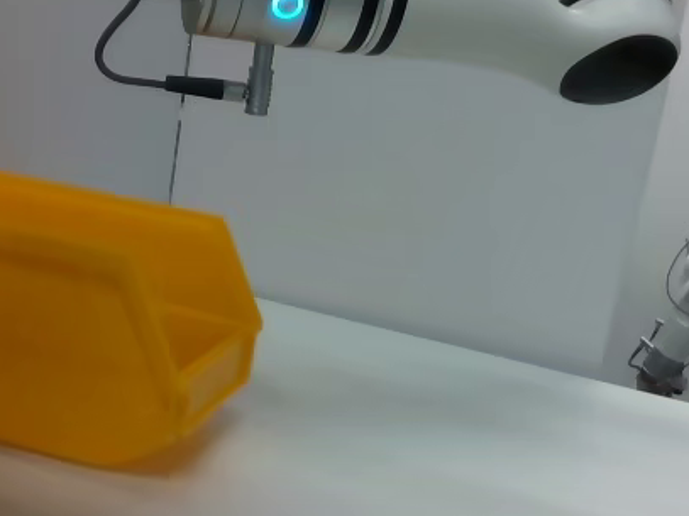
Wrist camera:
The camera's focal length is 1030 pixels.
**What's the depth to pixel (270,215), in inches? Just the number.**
36.5

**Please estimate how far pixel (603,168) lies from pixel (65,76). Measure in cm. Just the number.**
42.4

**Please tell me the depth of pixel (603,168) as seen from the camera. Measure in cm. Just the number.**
84.1

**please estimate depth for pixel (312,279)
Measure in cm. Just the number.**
92.4

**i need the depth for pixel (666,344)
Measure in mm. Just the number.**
2022

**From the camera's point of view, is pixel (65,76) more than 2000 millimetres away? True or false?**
False.

